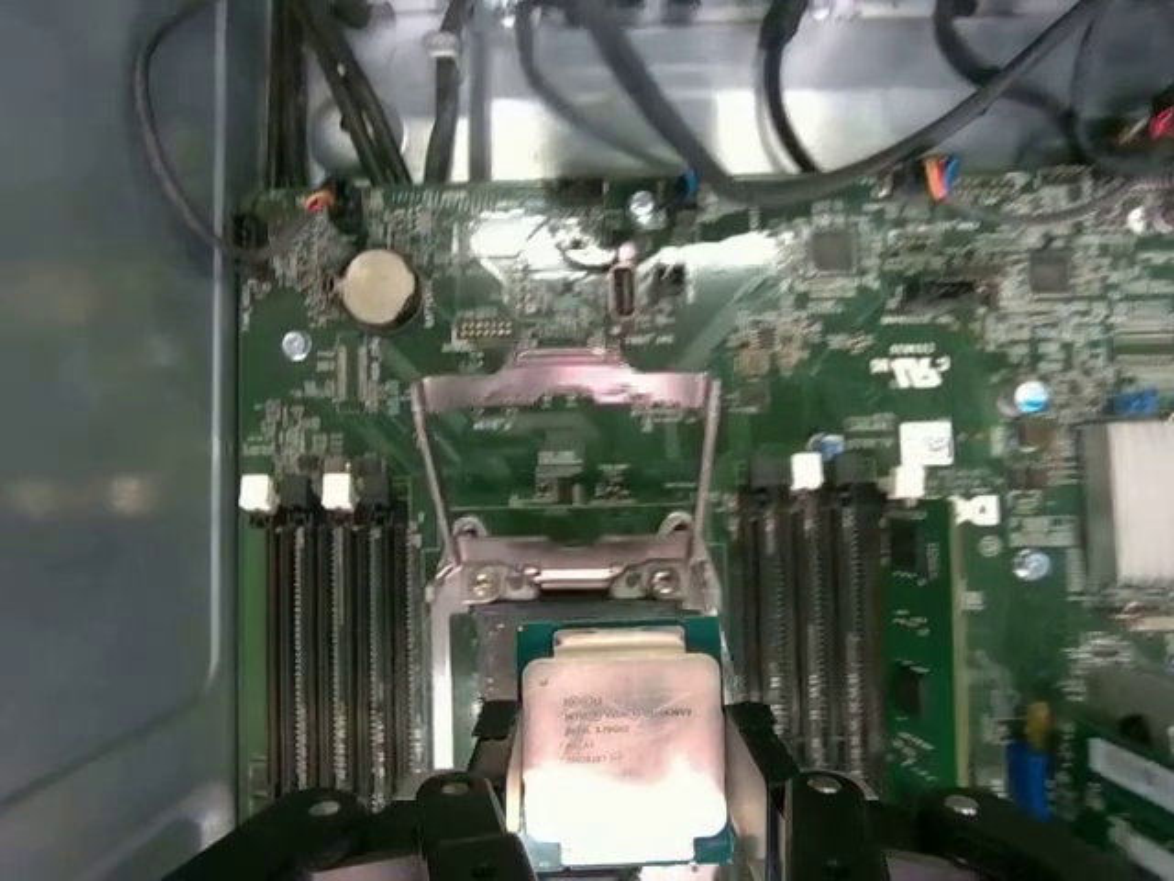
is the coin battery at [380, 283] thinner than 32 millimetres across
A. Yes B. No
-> A. Yes
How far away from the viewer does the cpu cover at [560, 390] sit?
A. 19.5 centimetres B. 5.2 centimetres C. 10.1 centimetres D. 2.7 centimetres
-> A. 19.5 centimetres
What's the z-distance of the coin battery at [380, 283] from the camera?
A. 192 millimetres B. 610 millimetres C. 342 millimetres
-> A. 192 millimetres
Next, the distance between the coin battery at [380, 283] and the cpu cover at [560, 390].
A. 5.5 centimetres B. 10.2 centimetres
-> A. 5.5 centimetres
